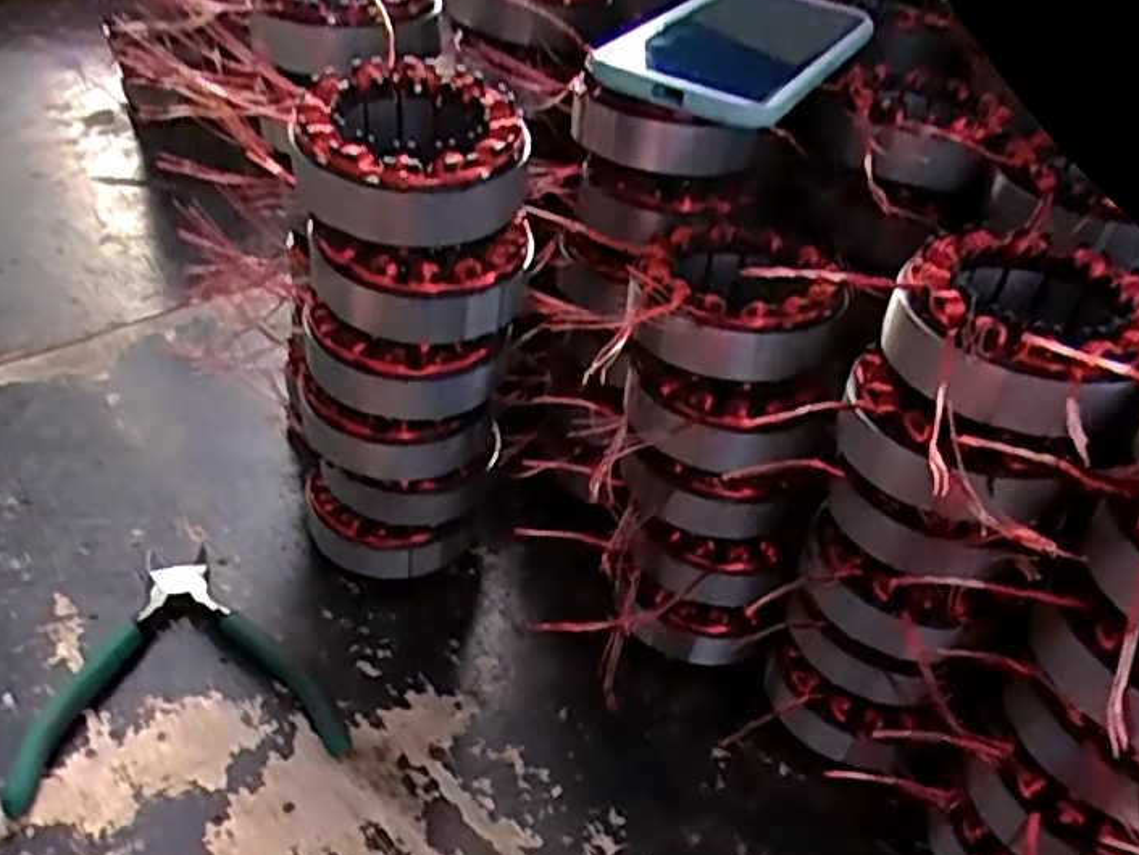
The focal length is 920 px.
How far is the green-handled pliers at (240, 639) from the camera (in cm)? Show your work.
Edge pixels: (0, 794), (347, 727)
Actual size parallel to the image plane ~ 16.5 cm
Apparent size = sqrt((347 - 0)**2 + (794 - 727)**2) = 353 px
Distance = focal length * actual size / apparent size = 920 * 16.5 / 353 = 43.0 cm
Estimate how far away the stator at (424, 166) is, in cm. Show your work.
Edge pixels: (292, 153), (530, 153)
Actual size parallel to the image plane ~ 9.3 cm
Apparent size = 530 - 292 = 238 px
Distance = focal length * actual size / apparent size = 920 * 9.3 / 238 = 35.9 cm
